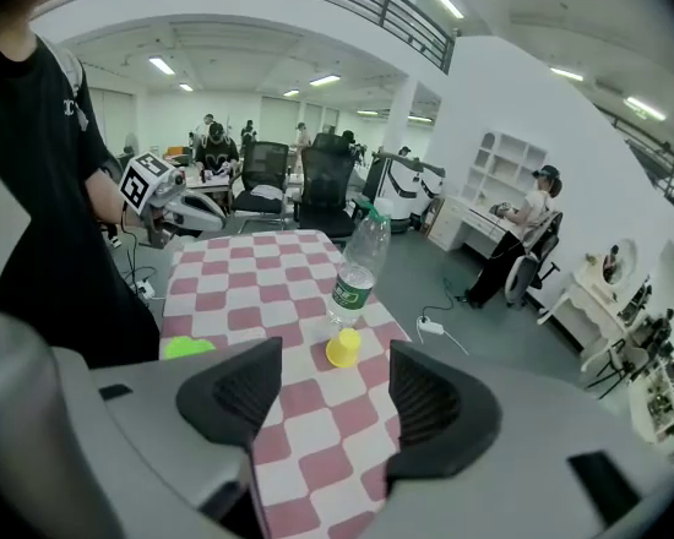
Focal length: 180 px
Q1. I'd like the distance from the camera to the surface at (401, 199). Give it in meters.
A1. 2.37 metres

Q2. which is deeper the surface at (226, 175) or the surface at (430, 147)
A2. The surface at (430, 147)

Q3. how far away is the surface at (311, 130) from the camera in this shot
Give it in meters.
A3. 5.34 metres

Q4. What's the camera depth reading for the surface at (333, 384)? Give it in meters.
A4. 0.37 metres

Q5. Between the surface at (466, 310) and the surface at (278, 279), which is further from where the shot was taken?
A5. The surface at (466, 310)

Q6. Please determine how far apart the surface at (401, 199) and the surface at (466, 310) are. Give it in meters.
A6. 1.62 metres

